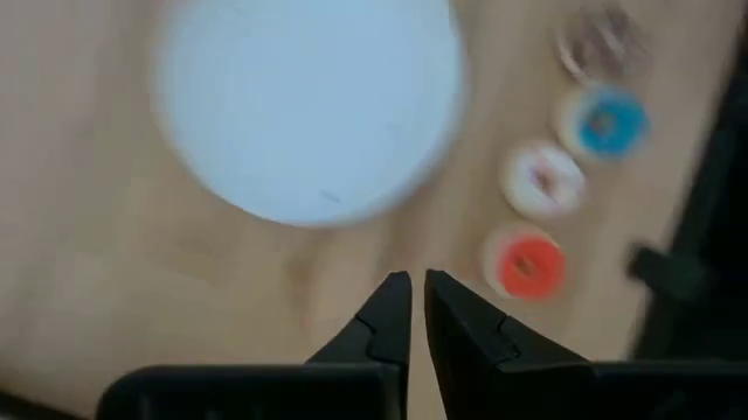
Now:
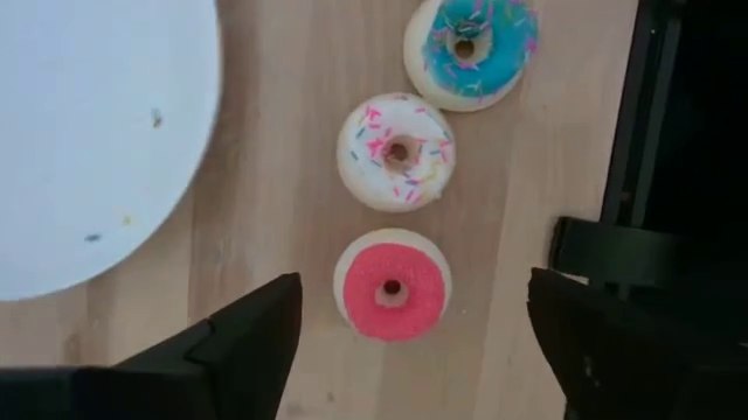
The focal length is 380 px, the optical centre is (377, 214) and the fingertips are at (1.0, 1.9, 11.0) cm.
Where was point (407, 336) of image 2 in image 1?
[535, 295]
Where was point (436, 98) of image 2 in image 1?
[576, 152]
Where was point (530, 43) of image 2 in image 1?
[643, 127]
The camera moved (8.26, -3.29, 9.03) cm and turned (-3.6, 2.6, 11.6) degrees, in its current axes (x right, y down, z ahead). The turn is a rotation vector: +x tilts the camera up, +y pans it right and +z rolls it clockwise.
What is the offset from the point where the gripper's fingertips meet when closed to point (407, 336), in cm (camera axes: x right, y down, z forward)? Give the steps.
Match in image 1: (535, 295)
Lens distortion: small
With the camera's turn undone = (535, 295) rotated by (3.6, -2.6, -11.6) degrees = (524, 239)
Shift in x = 524 - 407 = 117 px
Pixels from centre = 524 - 377 = 147 px
Depth = (focal length * move right - pixels from centre * move ahead) / shift = (380 * 8.26 - 147 * 9.03) / 117 = (3138.8 - 1327.41) / 117 = 1811.39 / 117 = 15.5 cm
Right of the camera = (x - centre x) * depth / focal length = (407 - 377) * 15.5 / 380 = 1.2 cm
Down from the camera = (y - centre y) * depth / focal length = (336 - 214) * 15.5 / 380 = 5.0 cm
From the fingertips = (right, down, depth) - fingertips = (1.2, 5.0, 15.5) - (1.0, 1.9, 11.0) = (0.2, 3.1, 4.5) cm
Between the fingers? no
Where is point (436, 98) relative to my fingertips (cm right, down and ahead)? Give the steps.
Match in image 1: (576, 152)
Lens distortion: small
With the camera's turn undone = (576, 152) rotated by (3.6, -2.6, -11.6) degrees = (539, 92)
Shift in x = 539 - 436 = 103 px
Pixels from centre = 539 - 377 = 162 px
Depth = (focal length * move right - pixels from centre * move ahead) / shift = (380 * 8.26 - 162 * 9.03) / 103 = (3138.8 - 1462.86) / 103 = 1675.94 / 103 = 16.3 cm
Right of the camera = (x - centre x) * depth / focal length = (436 - 377) * 16.3 / 380 = 2.5 cm
Down from the camera = (y - centre y) * depth / focal length = (98 - 214) * 16.3 / 380 = -5.0 cm
From the fingertips = (right, down, depth) - fingertips = (2.5, -5.0, 16.3) - (1.0, 1.9, 11.0) = (1.5, -6.9, 5.3) cm
Between the fingers? no
